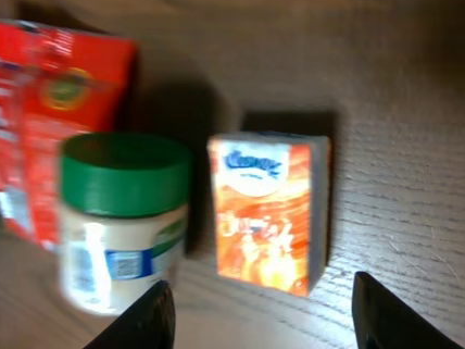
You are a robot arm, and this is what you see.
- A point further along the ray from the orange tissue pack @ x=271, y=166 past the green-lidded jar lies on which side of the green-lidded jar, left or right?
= left
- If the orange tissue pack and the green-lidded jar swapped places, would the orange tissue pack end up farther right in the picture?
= no
